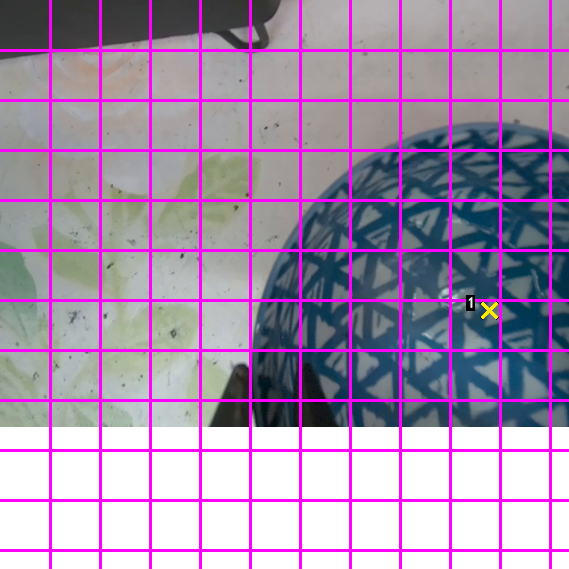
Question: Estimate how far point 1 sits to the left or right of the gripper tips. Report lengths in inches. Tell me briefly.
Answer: Should be 3.0 inches to the right.

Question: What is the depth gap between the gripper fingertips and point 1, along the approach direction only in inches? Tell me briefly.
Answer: About 1.3 inches.

